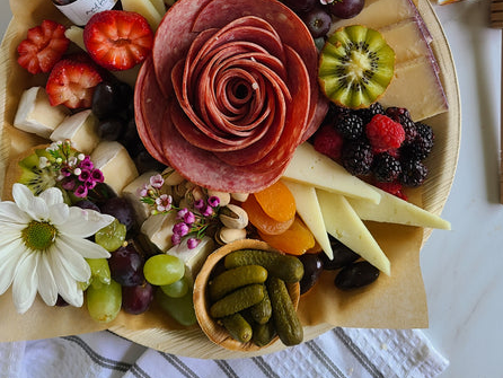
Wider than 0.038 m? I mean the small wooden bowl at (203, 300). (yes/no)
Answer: Yes.
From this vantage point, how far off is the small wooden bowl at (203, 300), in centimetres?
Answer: 53.0
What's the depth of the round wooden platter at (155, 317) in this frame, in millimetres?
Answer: 549
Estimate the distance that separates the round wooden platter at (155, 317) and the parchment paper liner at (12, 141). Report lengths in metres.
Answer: 0.141
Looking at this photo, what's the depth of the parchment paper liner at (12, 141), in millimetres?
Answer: 547
